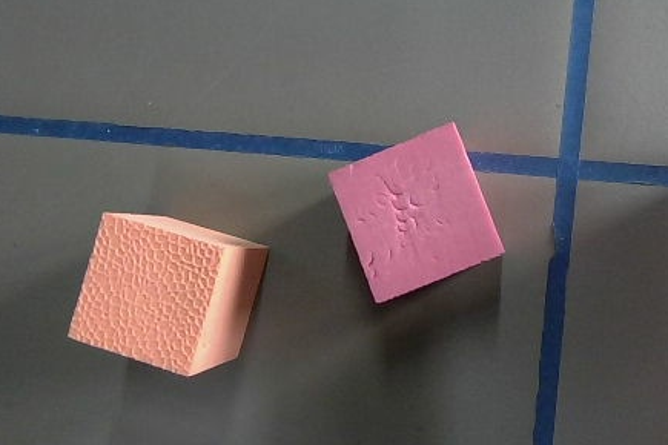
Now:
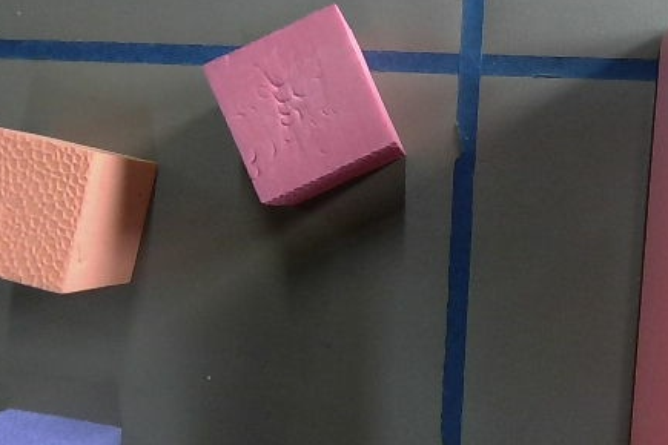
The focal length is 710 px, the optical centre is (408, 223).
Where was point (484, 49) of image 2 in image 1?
[582, 155]
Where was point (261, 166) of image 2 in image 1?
[378, 268]
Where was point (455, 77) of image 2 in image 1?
[553, 180]
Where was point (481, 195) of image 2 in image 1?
[574, 294]
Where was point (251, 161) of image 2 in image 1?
[368, 263]
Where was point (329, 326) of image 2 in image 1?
[422, 410]
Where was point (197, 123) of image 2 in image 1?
[307, 212]
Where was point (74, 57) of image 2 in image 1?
[197, 146]
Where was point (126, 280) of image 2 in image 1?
[236, 355]
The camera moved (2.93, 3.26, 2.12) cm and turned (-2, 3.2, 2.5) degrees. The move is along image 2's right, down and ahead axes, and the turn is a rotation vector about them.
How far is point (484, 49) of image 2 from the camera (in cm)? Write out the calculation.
Same point in image 1: (582, 155)
Lens distortion: small
Corrected for the turn = (582, 155) rotated by (2, -3.2, -2.5) degrees = (537, 124)
Shift in y = 124 - 49 = 75 px
Pixels from centre = 124 - 223 = -99 px
Depth = (focal length * move down - pixels from centre * move ahead) / shift = (710 * 3.26 - (-99) * 2.12) / 75 = (2314.6 - (-209.88)) / 75 = 2524.48 / 75 = 33.7 cm
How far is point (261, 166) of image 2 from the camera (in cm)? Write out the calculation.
Same point in image 1: (378, 268)
Lens distortion: small
Corrected for the turn = (378, 268) rotated by (2, -3.2, -2.5) degrees = (340, 245)
Shift in x = 340 - 261 = 79 px
Pixels from centre = 340 - 408 = -68 px
Depth = (focal length * move right - pixels from centre * move ahead) / shift = (710 * 2.93 - (-68) * 2.12) / 79 = (2080.3 - (-144.16)) / 79 = 2224.46 / 79 = 28.2 cm
